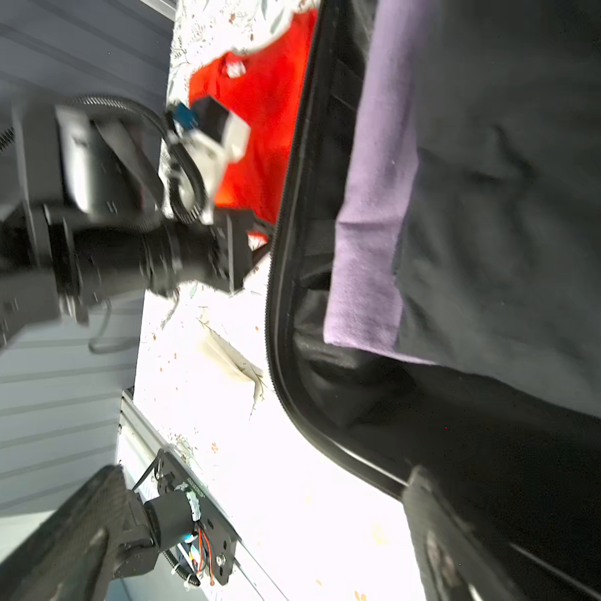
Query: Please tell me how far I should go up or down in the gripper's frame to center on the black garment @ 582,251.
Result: 3.9 centimeters up
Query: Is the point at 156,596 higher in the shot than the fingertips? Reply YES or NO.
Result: NO
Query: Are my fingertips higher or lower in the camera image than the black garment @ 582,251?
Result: lower
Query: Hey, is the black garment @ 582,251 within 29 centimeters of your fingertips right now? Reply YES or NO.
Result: YES
